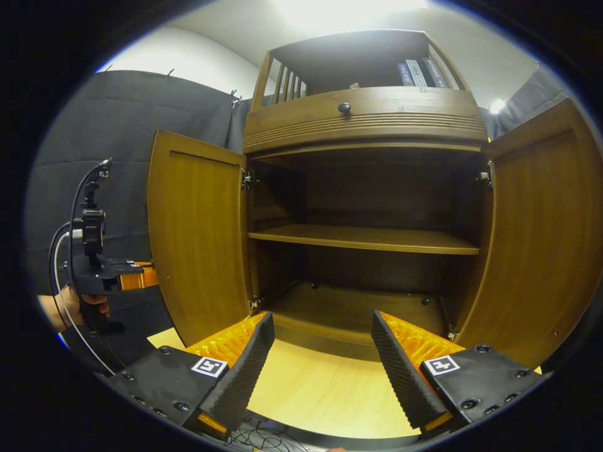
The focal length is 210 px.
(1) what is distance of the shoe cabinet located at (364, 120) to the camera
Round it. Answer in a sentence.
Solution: It's 35 cm away.
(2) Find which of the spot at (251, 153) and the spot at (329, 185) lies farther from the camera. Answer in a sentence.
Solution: The spot at (329, 185) sits farther back.
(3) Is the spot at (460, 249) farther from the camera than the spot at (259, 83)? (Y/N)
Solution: N
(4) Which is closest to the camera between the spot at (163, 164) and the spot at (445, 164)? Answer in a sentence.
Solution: The spot at (163, 164) is the nearer one.
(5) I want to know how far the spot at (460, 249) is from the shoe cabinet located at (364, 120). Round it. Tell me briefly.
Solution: 34 cm or so.
